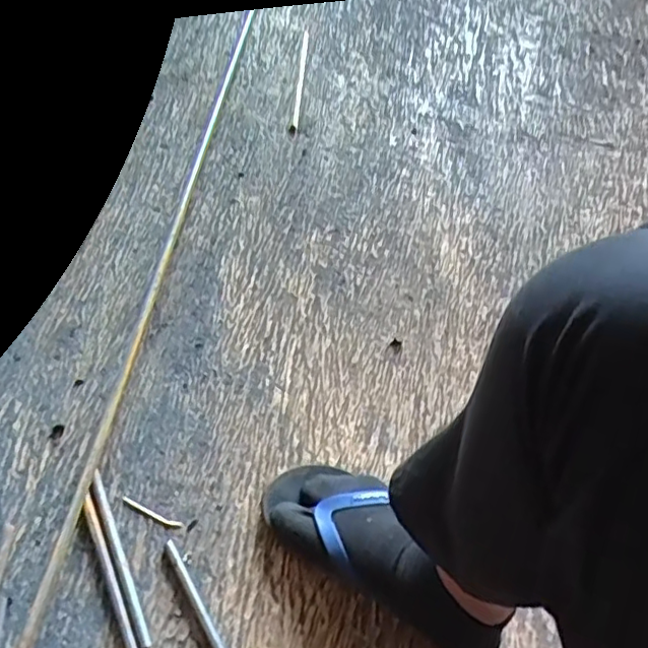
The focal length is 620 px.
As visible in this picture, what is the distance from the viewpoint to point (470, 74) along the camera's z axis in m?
1.049

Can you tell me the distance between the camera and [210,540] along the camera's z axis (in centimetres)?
64.3

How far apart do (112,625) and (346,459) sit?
0.286 m

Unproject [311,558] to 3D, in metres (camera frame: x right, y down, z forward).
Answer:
(-0.013, 0.233, 0.612)

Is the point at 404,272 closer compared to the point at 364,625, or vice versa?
the point at 364,625

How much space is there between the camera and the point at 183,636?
597 millimetres

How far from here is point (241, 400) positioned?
0.720m

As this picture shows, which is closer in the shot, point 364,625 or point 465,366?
point 364,625

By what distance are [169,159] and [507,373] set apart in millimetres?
744

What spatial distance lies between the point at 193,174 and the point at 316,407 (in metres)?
0.385

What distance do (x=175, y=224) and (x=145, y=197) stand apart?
0.103m

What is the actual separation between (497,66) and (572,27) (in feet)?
0.627

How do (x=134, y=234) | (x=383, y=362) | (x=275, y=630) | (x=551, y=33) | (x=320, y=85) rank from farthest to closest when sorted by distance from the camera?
1. (x=551, y=33)
2. (x=320, y=85)
3. (x=134, y=234)
4. (x=383, y=362)
5. (x=275, y=630)

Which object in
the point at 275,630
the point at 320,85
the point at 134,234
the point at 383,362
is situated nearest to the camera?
the point at 275,630

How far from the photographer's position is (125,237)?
834mm

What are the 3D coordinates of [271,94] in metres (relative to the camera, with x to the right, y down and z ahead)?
(-0.084, -0.367, 0.986)

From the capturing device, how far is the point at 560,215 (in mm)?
868

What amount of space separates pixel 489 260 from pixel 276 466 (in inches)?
15.44

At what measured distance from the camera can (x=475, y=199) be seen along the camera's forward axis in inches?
34.99

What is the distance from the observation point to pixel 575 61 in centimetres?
109.9

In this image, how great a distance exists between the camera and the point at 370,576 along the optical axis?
22.37 inches

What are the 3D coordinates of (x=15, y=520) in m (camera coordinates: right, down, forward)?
(-0.323, 0.206, 0.645)

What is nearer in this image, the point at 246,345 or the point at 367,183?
the point at 246,345
